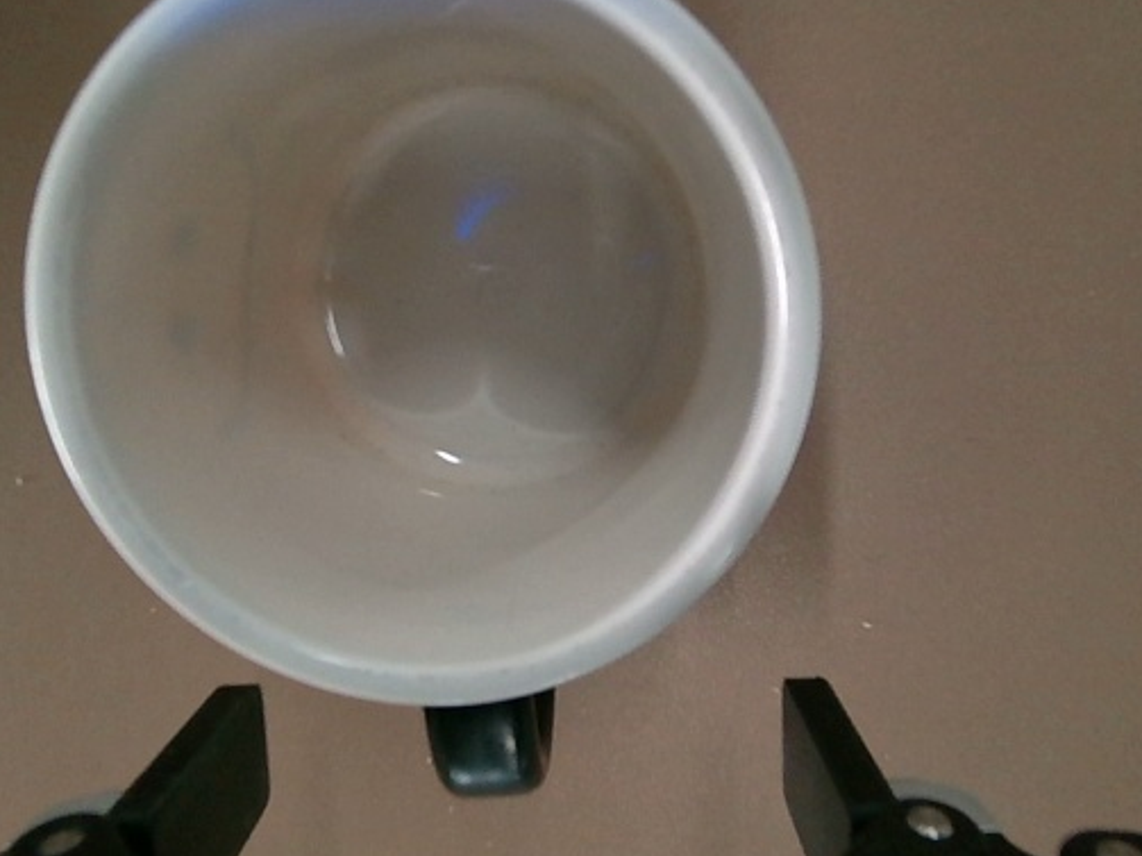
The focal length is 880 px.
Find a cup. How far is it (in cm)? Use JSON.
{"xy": [425, 284], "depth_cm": 19.1}
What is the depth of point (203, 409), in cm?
13.8
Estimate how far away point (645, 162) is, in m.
0.186
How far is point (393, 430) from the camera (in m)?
0.193
